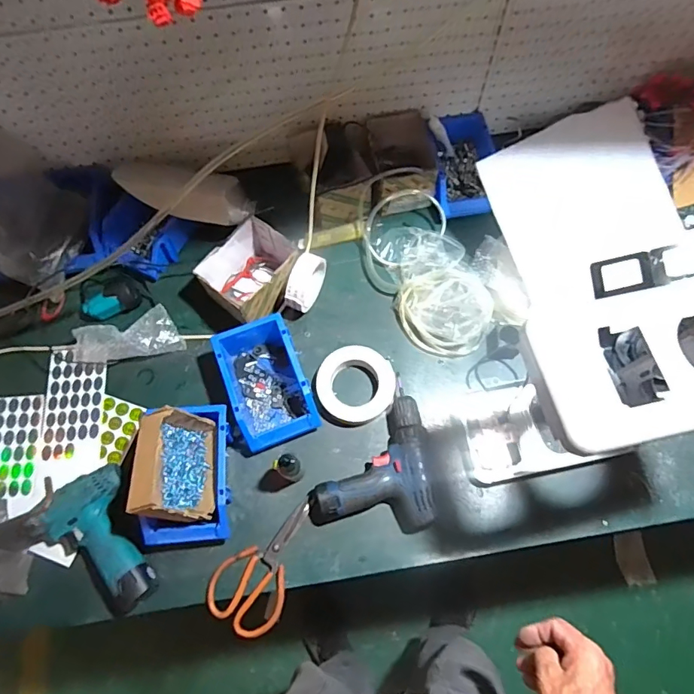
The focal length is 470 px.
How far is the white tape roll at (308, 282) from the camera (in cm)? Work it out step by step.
Endpoints: (315, 254), (295, 310)
True size ≈ 10.1 cm
Apparent size = sqrt((315 - 295)^2 + (310 - 254)^2) = 59 px
Distance = focal length * true size / apparent size = 470 * 10.1 / 59 = 80.5 cm
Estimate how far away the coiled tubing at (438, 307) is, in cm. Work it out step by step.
Endpoints: (395, 308), (494, 308)
True size ≈ 16.8 cm
Apparent size = 494 - 395 = 99 px
Distance = focal length * true size / apparent size = 470 * 16.8 / 99 = 79.8 cm
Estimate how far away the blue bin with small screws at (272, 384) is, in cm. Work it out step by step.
Endpoints: (241, 325), (283, 443)
True size ≈ 19.6 cm
Apparent size = sqrt((283 - 241)^2 + (443 - 325)^2) = 125 px
Distance = focal length * true size / apparent size = 470 * 19.6 / 125 = 73.7 cm
